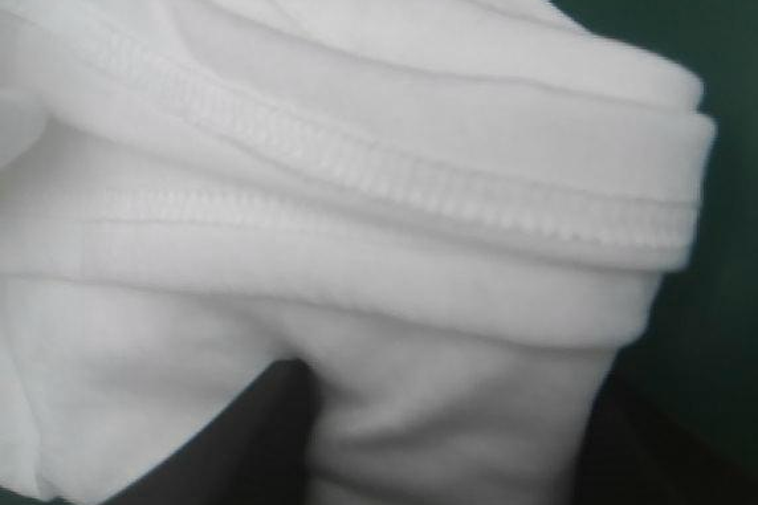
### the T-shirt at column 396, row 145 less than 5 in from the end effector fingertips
Yep

